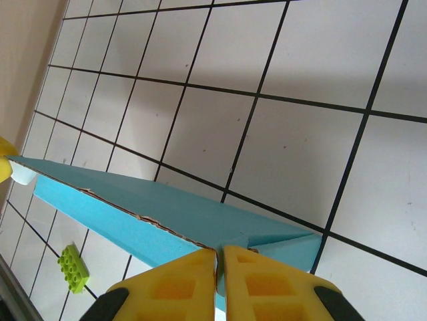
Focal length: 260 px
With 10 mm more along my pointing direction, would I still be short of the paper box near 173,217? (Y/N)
Y
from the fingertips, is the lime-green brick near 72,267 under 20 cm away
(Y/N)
N
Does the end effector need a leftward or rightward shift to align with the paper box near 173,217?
left
